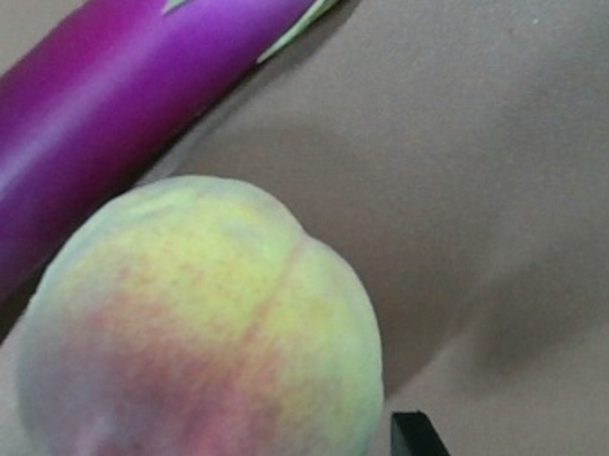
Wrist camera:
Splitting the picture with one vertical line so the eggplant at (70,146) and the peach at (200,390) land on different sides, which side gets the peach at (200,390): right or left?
right
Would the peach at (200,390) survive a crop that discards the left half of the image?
no
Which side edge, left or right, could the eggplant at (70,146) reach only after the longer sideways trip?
right
